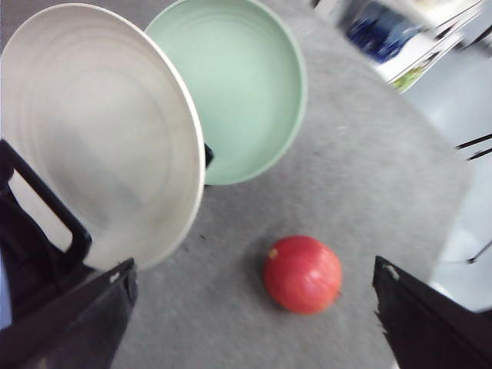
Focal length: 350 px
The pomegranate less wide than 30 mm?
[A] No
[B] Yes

A

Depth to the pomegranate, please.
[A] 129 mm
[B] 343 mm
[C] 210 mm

B

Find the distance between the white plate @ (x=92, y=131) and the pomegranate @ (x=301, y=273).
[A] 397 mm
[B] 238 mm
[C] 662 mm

B

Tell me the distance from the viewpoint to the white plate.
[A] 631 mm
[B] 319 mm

B

